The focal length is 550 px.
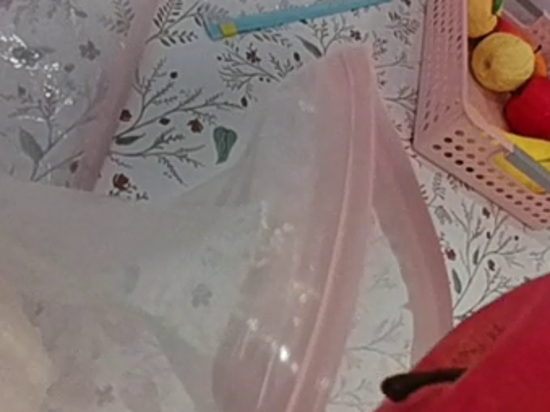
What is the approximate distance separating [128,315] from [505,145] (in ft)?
1.122

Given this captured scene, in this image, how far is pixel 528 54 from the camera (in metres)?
0.583

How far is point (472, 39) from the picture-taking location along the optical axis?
2.032ft

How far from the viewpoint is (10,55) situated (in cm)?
35.8

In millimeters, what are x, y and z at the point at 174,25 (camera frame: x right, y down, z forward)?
(-84, -150, 438)

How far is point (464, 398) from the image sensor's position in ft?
0.242

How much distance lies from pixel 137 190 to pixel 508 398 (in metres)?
0.326

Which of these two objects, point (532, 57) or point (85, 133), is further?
point (532, 57)

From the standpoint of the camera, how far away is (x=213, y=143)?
0.412m

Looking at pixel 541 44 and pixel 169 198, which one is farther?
pixel 541 44

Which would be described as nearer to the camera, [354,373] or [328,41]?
[354,373]

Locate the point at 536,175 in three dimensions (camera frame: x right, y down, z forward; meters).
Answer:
(0.245, -0.027, 0.479)

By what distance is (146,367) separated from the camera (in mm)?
314

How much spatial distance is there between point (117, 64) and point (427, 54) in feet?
1.113

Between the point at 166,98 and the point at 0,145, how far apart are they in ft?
0.430

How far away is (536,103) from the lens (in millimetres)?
575

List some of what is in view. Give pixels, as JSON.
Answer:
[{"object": "transparent zip-top bag", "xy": [159, 297]}, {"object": "zipper", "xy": [313, 297]}]

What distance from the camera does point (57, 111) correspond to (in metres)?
0.361
